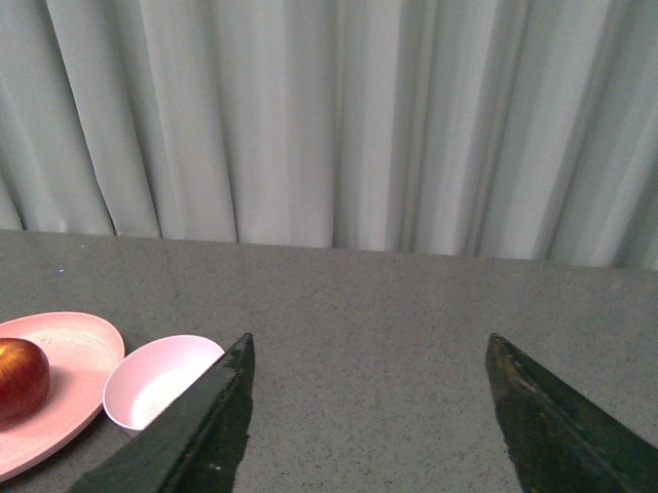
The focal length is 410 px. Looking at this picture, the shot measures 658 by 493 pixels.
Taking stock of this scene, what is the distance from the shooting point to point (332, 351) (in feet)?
1.620

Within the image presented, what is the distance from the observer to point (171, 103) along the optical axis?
1.936 ft

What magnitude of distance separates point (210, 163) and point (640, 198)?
670 millimetres

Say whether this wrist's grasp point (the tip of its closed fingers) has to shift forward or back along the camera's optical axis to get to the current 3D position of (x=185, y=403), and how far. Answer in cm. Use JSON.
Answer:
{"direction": "back", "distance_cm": 2.7}

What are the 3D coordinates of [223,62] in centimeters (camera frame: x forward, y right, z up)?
(58.8, -15.3, 27.4)

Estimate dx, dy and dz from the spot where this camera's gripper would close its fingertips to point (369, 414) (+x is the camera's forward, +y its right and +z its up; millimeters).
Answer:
(317, 33, -144)

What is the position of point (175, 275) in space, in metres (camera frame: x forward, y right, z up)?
(0.634, -0.239, -0.038)

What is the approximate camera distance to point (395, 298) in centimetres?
58.7

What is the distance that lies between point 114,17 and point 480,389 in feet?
2.218

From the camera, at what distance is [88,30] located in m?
0.548

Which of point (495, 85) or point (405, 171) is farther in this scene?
point (405, 171)

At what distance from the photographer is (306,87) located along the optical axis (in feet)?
1.911

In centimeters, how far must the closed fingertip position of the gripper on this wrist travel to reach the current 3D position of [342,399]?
35.9

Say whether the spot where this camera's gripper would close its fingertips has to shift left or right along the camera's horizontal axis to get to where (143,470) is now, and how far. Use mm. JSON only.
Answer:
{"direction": "left", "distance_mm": 35}

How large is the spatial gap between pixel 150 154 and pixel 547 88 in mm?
614

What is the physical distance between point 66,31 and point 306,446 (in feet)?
1.981

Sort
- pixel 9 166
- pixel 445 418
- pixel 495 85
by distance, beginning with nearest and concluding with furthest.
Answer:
pixel 445 418
pixel 495 85
pixel 9 166

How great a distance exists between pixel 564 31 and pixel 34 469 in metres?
0.778

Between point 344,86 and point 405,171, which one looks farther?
point 405,171

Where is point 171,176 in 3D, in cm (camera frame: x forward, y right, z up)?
(65.8, -25.5, 12.2)

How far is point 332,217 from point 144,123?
335 millimetres

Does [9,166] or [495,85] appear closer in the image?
[495,85]

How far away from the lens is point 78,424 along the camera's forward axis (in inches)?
15.55

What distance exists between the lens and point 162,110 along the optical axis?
0.594m

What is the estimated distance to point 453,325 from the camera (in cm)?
53.6

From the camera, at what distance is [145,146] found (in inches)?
26.07

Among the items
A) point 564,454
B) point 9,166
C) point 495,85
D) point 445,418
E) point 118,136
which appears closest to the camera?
point 564,454
